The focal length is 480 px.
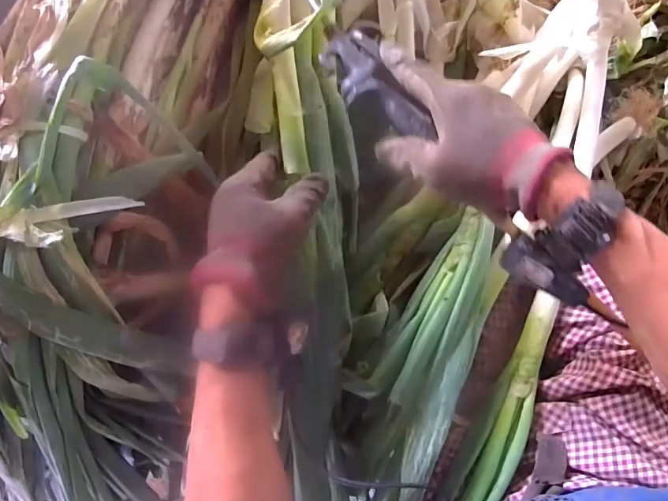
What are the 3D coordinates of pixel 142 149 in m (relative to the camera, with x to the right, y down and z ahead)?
(-0.182, -0.096, 0.429)

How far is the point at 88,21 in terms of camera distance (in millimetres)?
353

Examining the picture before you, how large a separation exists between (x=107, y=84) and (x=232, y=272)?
0.609 feet

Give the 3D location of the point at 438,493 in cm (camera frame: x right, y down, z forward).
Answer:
(10.4, 24.0, 42.6)

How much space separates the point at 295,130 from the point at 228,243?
13.0cm

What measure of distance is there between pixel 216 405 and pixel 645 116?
0.550 meters

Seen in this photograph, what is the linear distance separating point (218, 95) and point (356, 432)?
15.34 inches

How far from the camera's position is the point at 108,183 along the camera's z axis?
422 mm

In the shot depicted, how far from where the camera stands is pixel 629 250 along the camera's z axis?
0.263 meters

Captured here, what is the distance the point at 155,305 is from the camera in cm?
45.7

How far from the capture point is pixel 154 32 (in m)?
0.410

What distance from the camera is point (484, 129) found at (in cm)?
29.7

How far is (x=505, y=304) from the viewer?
1.514ft

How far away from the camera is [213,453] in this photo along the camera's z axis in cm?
30.4

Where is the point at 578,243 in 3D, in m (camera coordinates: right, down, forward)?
(0.155, -0.003, 0.278)

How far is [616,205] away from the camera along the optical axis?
26.2 centimetres

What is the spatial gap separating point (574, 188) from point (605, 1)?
0.334 metres
